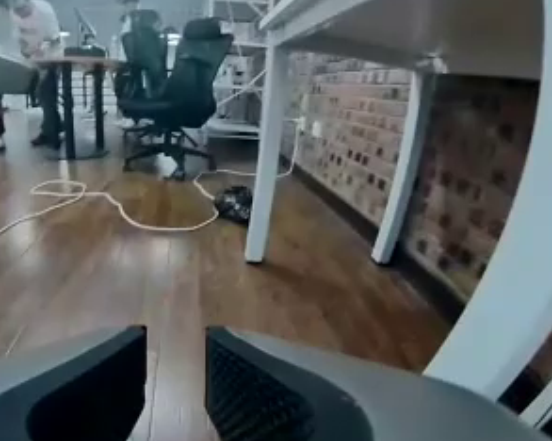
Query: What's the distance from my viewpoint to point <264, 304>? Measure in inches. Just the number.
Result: 31.7
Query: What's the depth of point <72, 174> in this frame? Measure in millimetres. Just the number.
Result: 1386
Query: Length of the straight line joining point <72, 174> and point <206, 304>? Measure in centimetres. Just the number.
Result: 129.9
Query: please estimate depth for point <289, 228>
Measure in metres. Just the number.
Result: 1.271
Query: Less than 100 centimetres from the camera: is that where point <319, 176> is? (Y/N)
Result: N
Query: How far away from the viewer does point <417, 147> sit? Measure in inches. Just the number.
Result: 37.5
